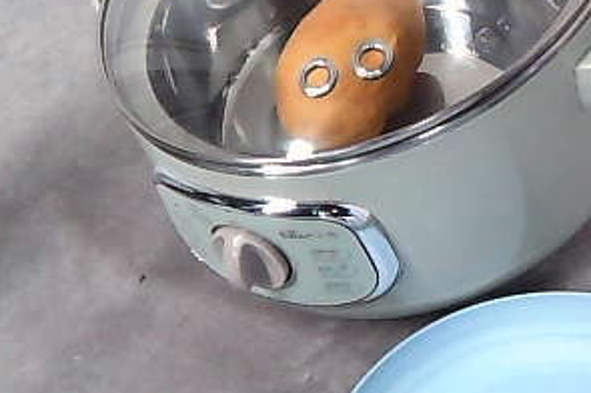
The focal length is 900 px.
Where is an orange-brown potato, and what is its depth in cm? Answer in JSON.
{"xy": [373, 9], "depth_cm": 42.6}
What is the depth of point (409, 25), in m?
0.432
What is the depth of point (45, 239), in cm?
58.4
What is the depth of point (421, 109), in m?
0.468
